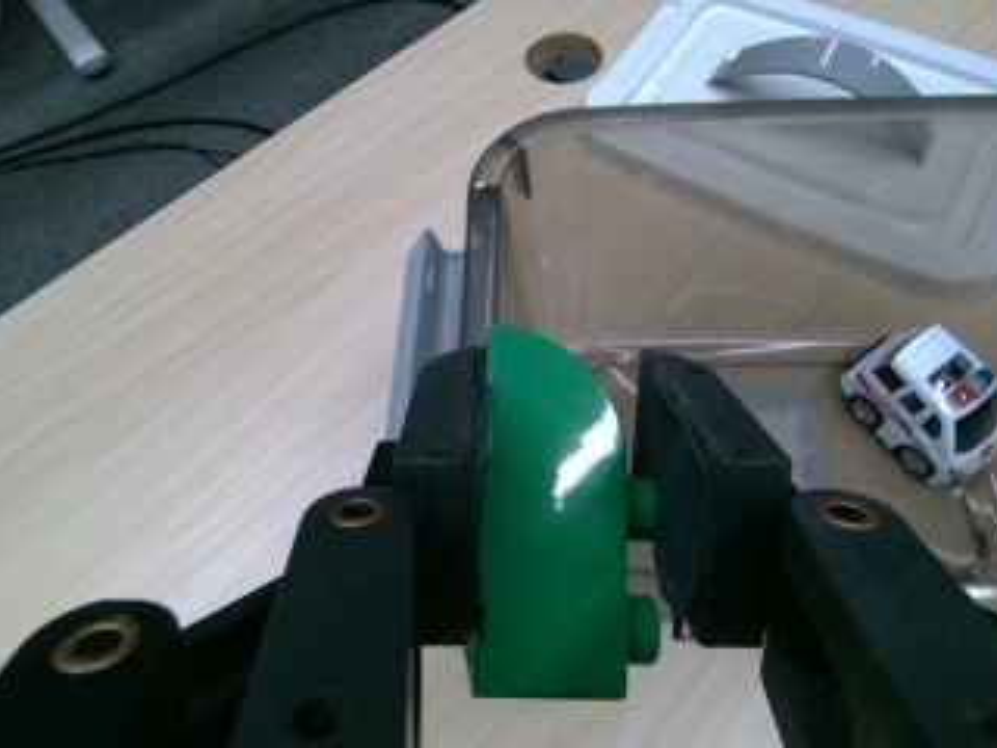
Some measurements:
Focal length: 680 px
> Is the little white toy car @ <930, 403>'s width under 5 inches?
yes
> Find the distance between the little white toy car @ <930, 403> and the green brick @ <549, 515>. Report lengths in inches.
9.5 inches
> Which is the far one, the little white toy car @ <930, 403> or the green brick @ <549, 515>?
the little white toy car
